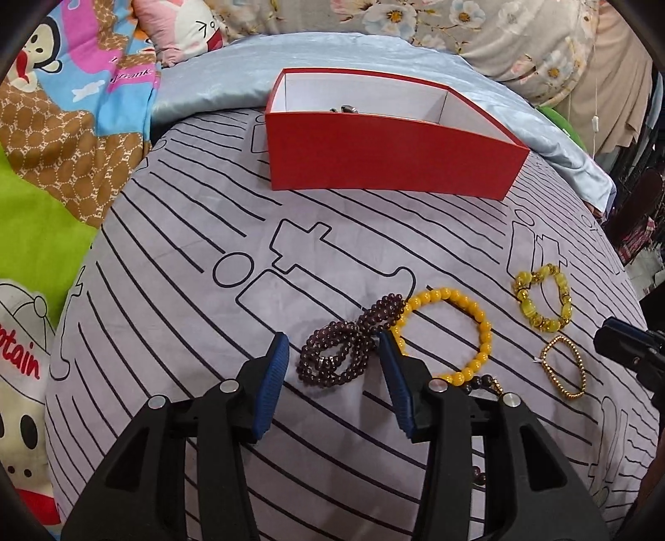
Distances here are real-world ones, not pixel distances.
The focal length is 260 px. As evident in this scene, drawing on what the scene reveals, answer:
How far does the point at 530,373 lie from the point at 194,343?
20.6cm

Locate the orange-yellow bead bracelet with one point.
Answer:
(452, 333)

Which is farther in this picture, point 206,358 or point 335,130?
point 335,130

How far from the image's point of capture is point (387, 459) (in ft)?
0.315

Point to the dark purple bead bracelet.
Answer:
(344, 345)

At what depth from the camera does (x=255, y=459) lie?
0.092m

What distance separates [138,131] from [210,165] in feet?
0.579

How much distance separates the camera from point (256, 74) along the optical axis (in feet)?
0.986

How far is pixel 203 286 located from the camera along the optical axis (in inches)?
5.43

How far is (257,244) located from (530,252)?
22.5cm

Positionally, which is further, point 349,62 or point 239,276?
point 349,62

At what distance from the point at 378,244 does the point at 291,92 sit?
0.247 metres

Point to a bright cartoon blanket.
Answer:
[50,104]

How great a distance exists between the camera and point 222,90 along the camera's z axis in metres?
0.260

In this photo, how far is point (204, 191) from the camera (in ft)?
0.610

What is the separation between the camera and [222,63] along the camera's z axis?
0.382 m

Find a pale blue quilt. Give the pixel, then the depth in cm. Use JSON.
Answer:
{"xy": [332, 58], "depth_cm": 42.0}

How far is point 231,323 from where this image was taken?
0.128 metres

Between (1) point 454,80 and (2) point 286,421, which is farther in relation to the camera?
(1) point 454,80

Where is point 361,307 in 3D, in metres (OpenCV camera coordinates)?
(0.016, 0.020, 0.140)

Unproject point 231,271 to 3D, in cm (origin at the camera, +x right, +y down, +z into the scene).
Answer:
(-6.1, 0.0, 14.6)
